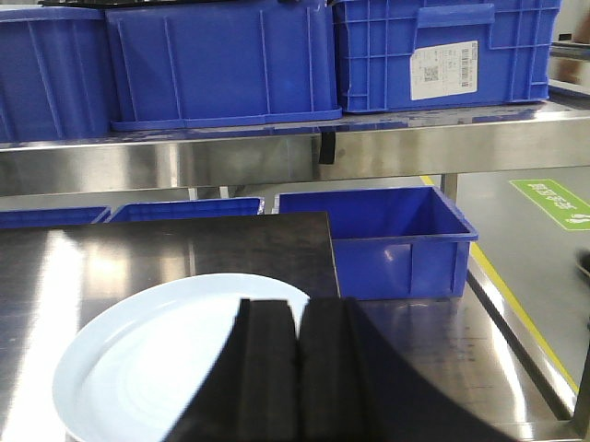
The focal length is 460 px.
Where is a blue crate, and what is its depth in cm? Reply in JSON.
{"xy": [400, 239], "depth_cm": 106.8}
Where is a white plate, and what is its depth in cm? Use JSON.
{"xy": [134, 367], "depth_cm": 32.6}
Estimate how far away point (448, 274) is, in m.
1.109
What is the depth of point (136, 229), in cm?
55.8
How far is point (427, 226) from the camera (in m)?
1.255
